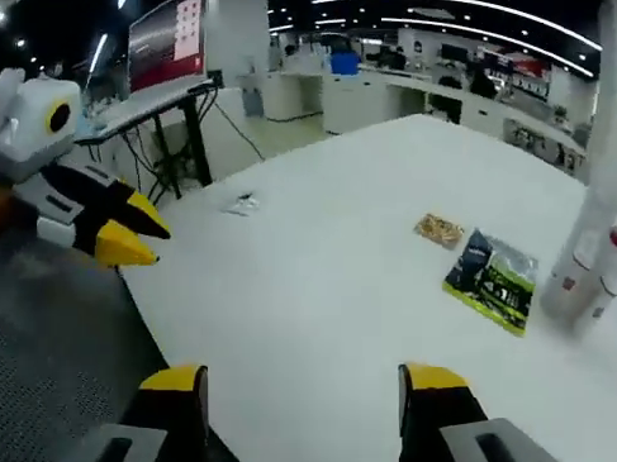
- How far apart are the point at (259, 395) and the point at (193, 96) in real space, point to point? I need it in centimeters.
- 48.4 centimeters.
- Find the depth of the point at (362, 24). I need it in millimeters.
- 4472 millimeters.
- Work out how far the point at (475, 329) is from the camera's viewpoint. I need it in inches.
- 8.9 inches.
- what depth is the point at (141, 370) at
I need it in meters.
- 0.189 meters.
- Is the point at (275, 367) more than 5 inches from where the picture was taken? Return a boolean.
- True
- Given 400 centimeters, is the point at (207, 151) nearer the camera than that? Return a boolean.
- True
